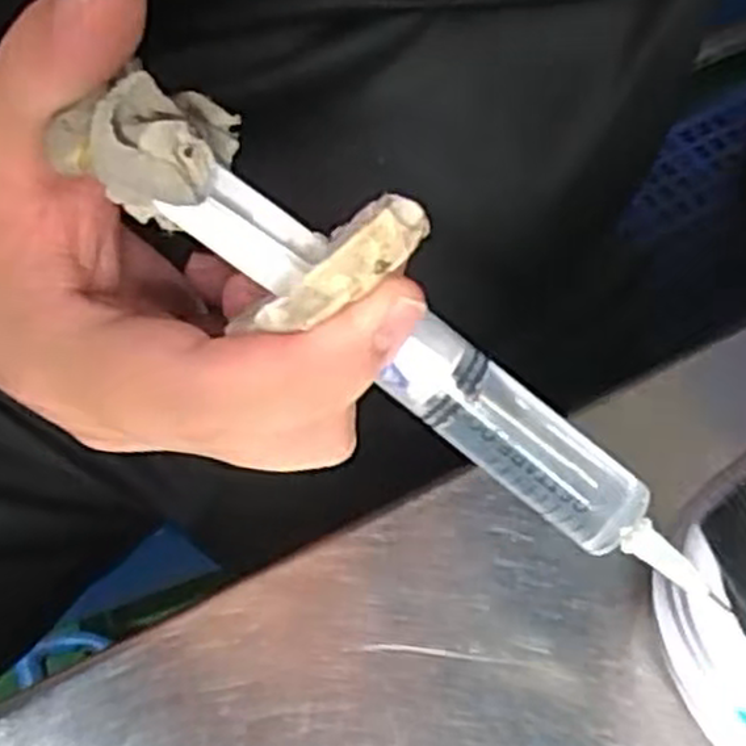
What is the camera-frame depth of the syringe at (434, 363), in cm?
17.3
